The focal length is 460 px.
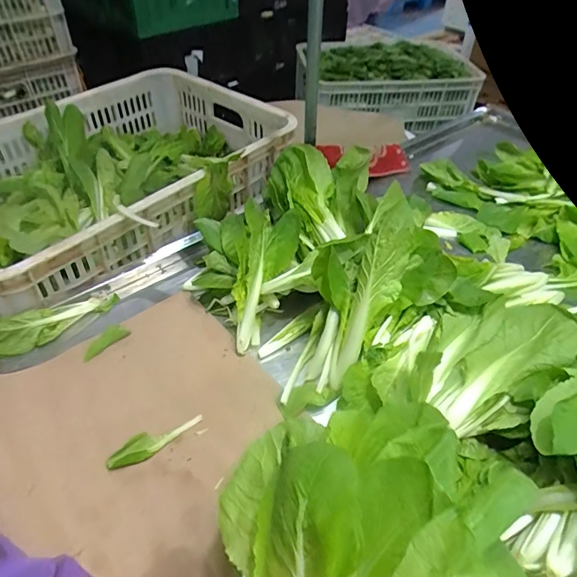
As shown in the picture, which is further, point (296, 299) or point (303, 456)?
point (296, 299)

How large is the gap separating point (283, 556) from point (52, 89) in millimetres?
1258

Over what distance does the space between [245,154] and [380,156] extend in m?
0.244

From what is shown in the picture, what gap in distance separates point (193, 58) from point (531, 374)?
138.2cm

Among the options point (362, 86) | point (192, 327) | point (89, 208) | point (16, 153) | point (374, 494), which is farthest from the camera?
point (362, 86)

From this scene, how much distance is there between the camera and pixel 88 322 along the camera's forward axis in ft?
1.867

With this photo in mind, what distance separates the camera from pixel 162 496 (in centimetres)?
42.4

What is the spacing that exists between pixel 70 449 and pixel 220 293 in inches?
9.16

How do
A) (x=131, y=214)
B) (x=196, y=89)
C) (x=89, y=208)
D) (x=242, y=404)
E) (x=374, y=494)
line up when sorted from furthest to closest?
1. (x=196, y=89)
2. (x=89, y=208)
3. (x=131, y=214)
4. (x=242, y=404)
5. (x=374, y=494)

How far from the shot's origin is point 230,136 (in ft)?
3.103

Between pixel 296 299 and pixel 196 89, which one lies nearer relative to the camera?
pixel 296 299

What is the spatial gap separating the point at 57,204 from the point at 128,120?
35.2cm

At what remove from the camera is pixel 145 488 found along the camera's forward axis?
1.398ft

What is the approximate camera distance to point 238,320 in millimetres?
545

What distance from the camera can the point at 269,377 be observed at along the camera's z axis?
0.526m

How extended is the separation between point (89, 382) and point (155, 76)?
700 mm

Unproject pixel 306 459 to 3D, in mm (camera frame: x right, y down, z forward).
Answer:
(10, 98, 262)

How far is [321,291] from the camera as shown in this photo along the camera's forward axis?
0.520 meters

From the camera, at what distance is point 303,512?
9.57 inches

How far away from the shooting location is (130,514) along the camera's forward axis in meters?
0.407

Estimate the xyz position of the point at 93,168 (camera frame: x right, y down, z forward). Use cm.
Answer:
(-33.6, -20.7, 78.7)

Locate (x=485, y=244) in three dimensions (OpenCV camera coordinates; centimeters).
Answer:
(29.7, -6.7, 68.7)

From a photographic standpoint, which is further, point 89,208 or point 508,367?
point 89,208
